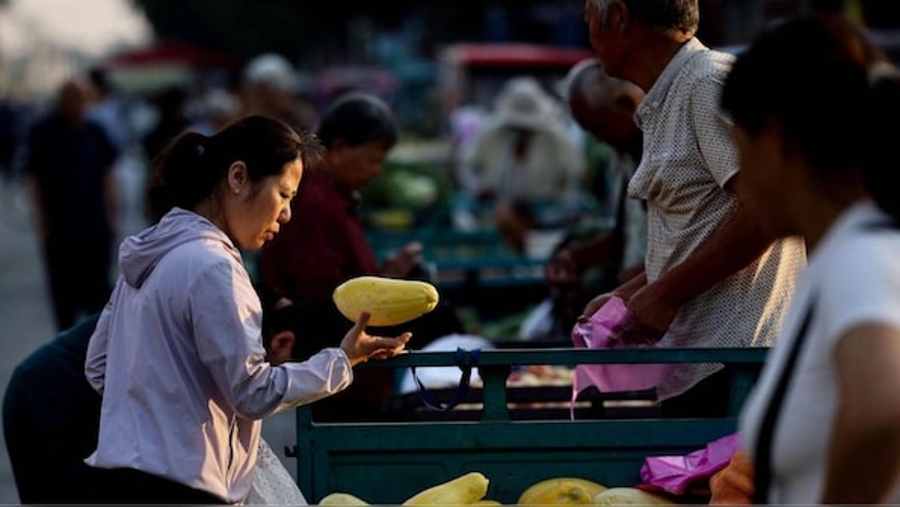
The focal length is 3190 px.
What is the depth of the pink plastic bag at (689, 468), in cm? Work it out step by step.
Opposite edges: (640, 476), (738, 449)
Physical size ~ 24.3 cm
Size in the image = sqrt((738 - 640)**2 + (476 - 449)**2) = 102 px
Distance = focal length * physical size / size in the image = 3190 * 24.3 / 102 = 760.0 cm
